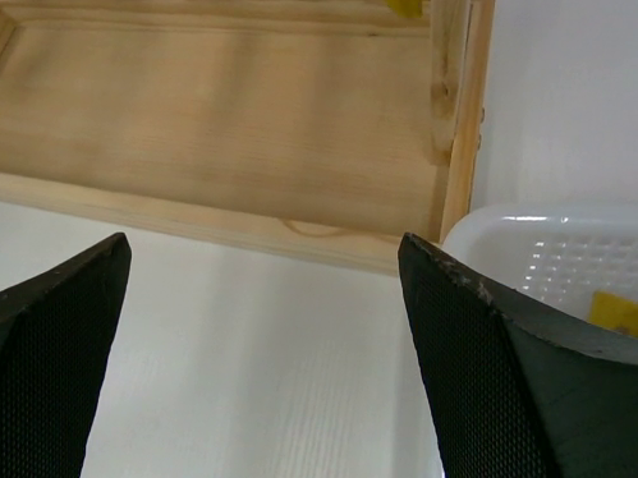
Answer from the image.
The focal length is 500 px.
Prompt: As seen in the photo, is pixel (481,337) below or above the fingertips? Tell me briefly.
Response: In the photo, pixel (481,337) is below the fingertips.

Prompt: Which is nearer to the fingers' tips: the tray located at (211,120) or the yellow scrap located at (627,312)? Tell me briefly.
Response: Go with the yellow scrap.

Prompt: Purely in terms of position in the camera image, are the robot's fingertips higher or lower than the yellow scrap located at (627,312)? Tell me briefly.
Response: In the camera image, the robot's fingertips appear higher than the yellow scrap located at (627,312).

